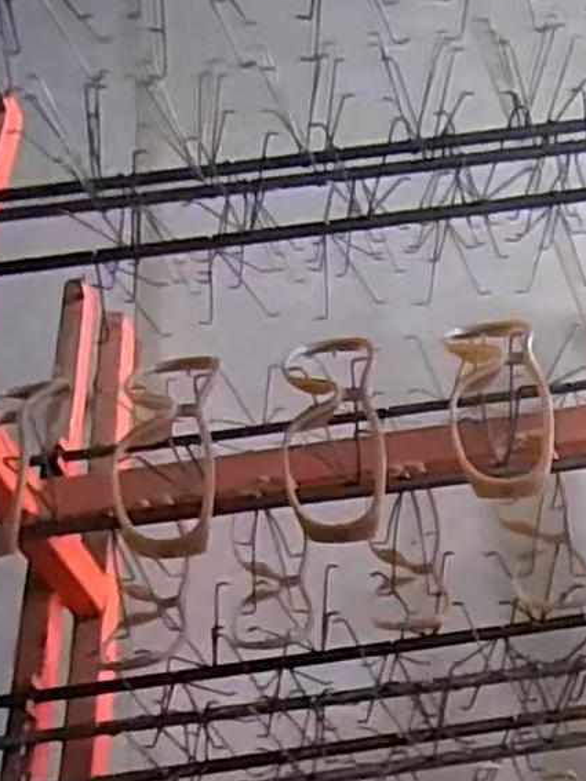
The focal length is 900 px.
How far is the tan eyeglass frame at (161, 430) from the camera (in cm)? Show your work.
Endpoints: (166, 359), (161, 560)
True size ≈ 11.0 cm
Apparent size = √((166 − 161)² + (560 − 359)²) = 201 px
Distance = focal length × true size ÷ apparent size = 900 × 11.0 ÷ 201 = 49.3 cm
